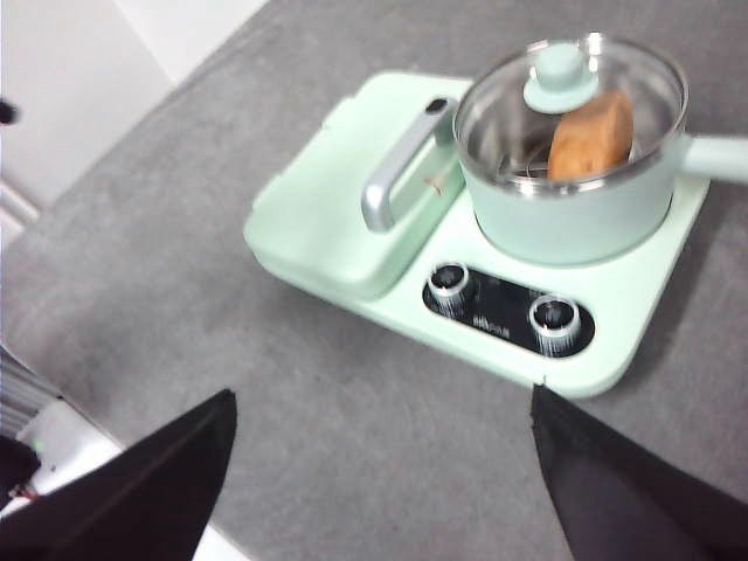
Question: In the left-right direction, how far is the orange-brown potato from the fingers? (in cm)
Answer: right: 14.4 centimeters

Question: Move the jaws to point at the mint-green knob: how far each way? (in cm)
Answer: right: 11.8 centimeters / up: 6.5 centimeters

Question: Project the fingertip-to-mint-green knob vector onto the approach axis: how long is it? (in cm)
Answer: about 26.9 centimeters

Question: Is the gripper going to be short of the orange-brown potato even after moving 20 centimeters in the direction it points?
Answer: yes

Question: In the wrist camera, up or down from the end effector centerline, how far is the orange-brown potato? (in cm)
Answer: up: 3.3 centimeters

